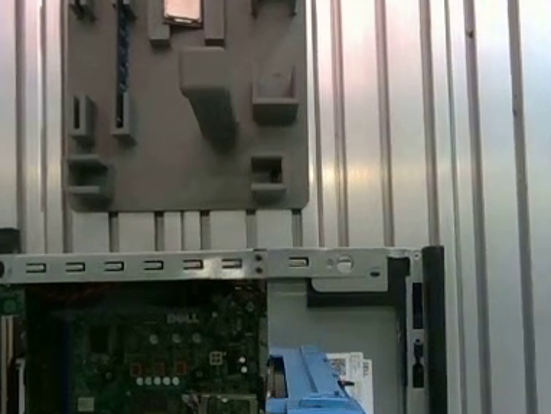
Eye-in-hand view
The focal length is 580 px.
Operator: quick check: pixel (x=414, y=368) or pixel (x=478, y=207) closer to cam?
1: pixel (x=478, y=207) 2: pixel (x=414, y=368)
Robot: 2: pixel (x=414, y=368)
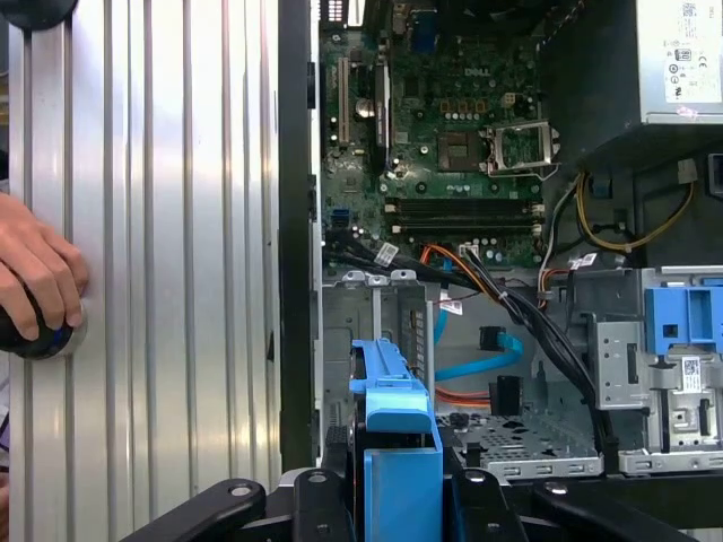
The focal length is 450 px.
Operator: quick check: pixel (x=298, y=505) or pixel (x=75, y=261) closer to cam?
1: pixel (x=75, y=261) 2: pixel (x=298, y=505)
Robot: 2: pixel (x=298, y=505)
